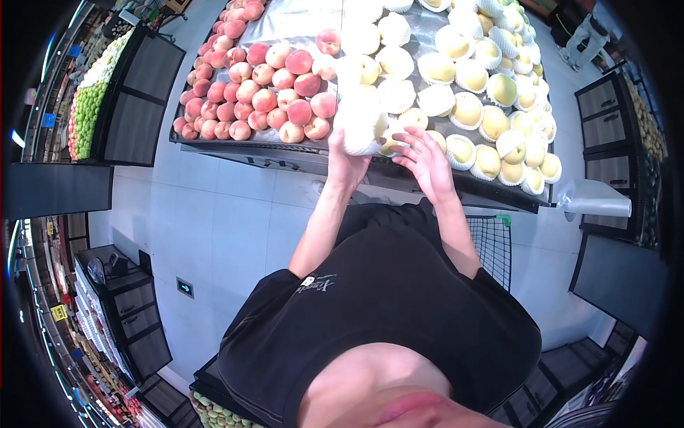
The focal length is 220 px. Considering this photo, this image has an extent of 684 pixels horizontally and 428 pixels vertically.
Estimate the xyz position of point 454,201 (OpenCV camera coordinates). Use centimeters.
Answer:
(21.1, -1.9, 36.1)

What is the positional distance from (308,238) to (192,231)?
6.840 ft

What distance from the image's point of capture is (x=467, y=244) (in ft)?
1.256

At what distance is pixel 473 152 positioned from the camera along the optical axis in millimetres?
537

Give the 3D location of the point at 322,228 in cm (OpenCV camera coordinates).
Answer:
(-3.3, 3.2, 42.2)

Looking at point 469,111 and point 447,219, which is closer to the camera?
point 447,219

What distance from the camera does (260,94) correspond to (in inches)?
22.37

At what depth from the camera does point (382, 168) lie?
4.822 ft

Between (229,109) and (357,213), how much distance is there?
1.825 ft

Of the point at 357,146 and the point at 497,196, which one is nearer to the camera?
the point at 357,146

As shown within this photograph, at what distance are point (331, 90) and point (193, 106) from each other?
1.763 feet

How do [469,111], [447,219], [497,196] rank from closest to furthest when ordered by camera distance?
[447,219], [469,111], [497,196]

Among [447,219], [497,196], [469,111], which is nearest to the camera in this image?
[447,219]

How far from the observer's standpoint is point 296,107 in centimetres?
53.7

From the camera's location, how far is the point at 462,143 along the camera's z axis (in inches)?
21.10

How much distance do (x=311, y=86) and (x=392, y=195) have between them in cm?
128.4

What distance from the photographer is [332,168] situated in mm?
366

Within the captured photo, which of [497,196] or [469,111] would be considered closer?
[469,111]

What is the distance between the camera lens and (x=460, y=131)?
0.563 m

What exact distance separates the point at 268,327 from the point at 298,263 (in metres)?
0.207

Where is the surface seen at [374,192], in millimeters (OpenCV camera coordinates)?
(255, -139, 1587)

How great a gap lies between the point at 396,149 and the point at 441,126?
0.982 ft

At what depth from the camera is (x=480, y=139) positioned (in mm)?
563
